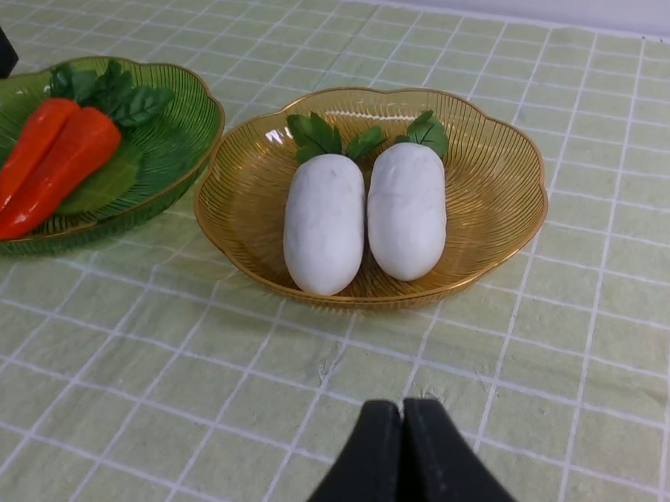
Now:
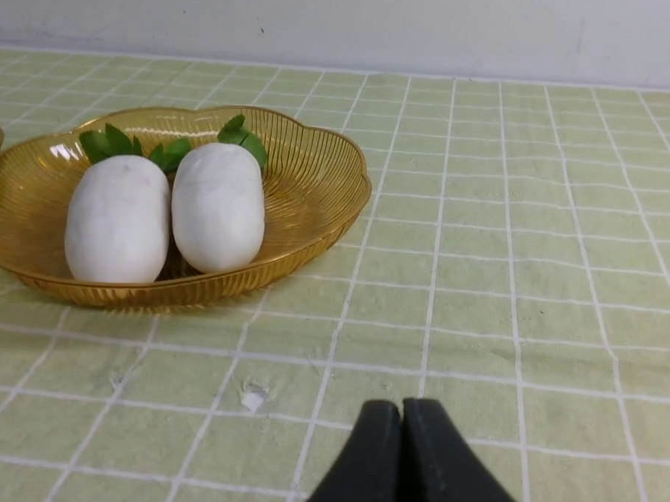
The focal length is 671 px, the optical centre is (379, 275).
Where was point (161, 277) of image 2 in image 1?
[358, 279]
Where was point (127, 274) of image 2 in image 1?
[333, 283]
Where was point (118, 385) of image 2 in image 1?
[324, 377]
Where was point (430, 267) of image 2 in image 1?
[595, 286]
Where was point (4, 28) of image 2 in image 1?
out of view
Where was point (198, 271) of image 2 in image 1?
[387, 275]
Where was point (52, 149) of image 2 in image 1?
[267, 135]
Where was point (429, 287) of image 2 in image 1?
[591, 309]
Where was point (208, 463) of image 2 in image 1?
hidden
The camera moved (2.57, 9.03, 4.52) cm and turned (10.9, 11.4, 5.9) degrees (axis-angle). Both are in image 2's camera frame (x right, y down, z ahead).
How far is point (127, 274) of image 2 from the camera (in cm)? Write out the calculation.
Match in image 1: (333, 283)
Lens distortion: small
With the camera's turn undone = (333, 283) rotated by (-10.9, -11.4, -5.9) degrees = (200, 427)
Shift in y = 427 - 274 = 153 px
Pixels from centre = 427 - 275 = 152 px
Depth = (focal length * move down - pixels from centre * move ahead) / shift = (671 * 9.03 - 152 * 4.52) / 153 = (6059.13 - 687.04) / 153 = 5372.09 / 153 = 35.1 cm
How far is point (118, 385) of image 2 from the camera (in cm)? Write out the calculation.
Match in image 1: (324, 377)
Lens distortion: small
With the camera's turn undone = (324, 377) rotated by (-10.9, -11.4, -5.9) degrees = (198, 533)
Shift in y = 533 - 385 = 148 px
Pixels from centre = 533 - 275 = 258 px
Depth = (focal length * move down - pixels from centre * move ahead) / shift = (671 * 9.03 - 258 * 4.52) / 148 = (6059.13 - 1166.16) / 148 = 4892.97 / 148 = 33.1 cm
